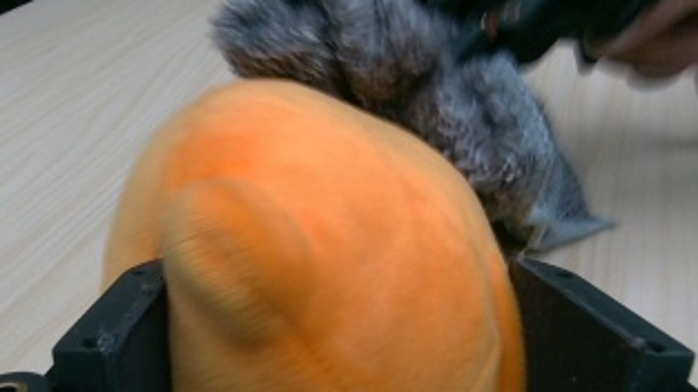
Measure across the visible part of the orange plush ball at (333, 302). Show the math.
Real size ≈ 6.2 cm
Opposite edges: (169, 309), (512, 296)
Size in pixels = sqrt((512 - 169)^2 + (309 - 296)^2) = 343 px
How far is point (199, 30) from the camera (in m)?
0.42
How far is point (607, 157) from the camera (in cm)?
26.8
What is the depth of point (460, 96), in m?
0.14
